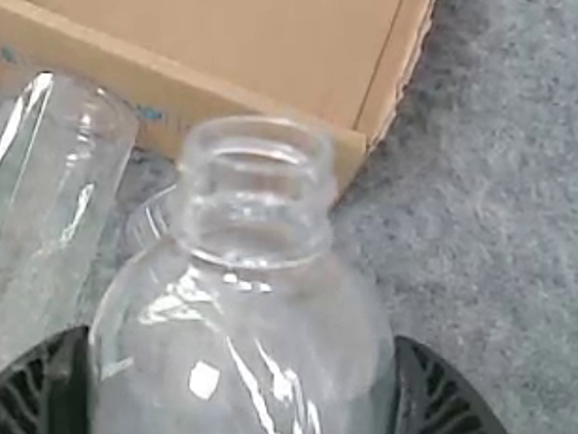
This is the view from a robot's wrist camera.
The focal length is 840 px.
<question>Along the viewing direction, how far away is the spot at pixel (340, 203)? Use a full sentence.</question>
<answer>Looking through the camera, the spot at pixel (340, 203) is about 11.1 inches away.</answer>
<question>How far is the spot at pixel (575, 149) from me, looking through this camera? Use a full sentence.</question>
<answer>The camera sees the spot at pixel (575, 149) at a depth of 12.0 inches.</answer>
<question>How far into the scene is the spot at pixel (19, 267), counting from the camera? Use a full sentence.</question>
<answer>From the viewpoint of this photo, the spot at pixel (19, 267) is 10.2 inches away.</answer>
<question>I'm checking: the spot at pixel (458, 279) further than 5 inches from the camera? True or false?</question>
<answer>true</answer>
<question>What's the camera depth reading for the spot at pixel (432, 397)? Use a full sentence.</question>
<answer>The range from the camera to the spot at pixel (432, 397) is 4.7 inches.</answer>
<question>Report the depth value at the spot at pixel (547, 305). Use a full sentence.</question>
<answer>The spot at pixel (547, 305) lies at roughly 11.0 inches from the camera.</answer>
